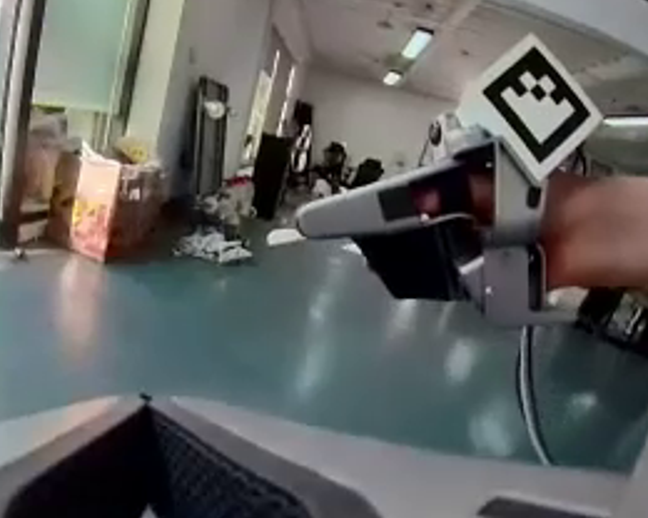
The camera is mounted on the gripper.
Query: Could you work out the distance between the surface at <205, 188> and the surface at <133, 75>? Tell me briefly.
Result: Somewhere around 1.10 m.
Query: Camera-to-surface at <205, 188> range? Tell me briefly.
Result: 2.90 m from the camera.
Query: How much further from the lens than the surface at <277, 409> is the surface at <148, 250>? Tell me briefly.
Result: That's about 0.75 m.
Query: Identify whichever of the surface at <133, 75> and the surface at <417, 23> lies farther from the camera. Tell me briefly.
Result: I'd go with the surface at <417, 23>.
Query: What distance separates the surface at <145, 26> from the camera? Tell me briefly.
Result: Depth: 1.92 m.
